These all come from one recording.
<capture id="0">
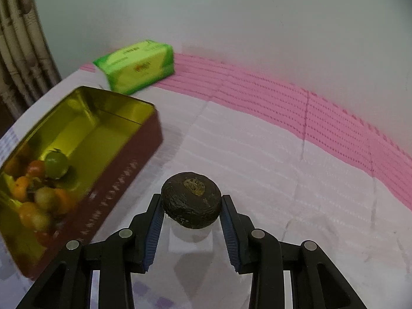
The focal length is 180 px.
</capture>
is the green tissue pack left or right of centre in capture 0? left
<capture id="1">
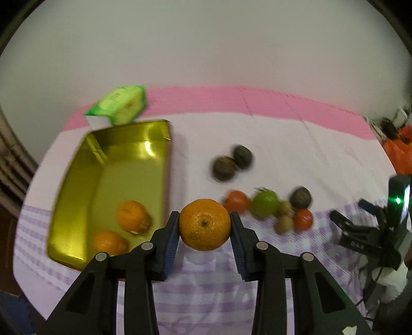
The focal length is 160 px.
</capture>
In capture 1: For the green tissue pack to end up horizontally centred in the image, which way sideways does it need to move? right
